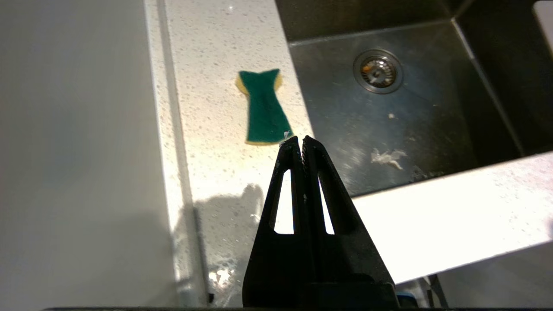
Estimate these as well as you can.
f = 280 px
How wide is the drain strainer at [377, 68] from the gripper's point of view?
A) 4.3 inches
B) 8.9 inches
A

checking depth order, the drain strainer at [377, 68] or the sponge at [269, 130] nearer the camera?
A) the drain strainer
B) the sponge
B

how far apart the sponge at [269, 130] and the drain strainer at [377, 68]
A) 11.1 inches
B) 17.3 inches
B

